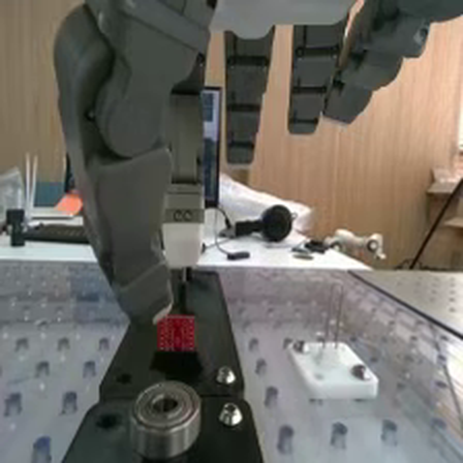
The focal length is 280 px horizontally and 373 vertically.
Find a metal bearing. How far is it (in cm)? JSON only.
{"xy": [166, 416], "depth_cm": 9.1}
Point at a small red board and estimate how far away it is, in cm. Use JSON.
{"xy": [176, 333], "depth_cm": 14.6}
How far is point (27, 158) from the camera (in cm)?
244.6
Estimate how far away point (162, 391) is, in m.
0.102
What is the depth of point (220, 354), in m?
0.161
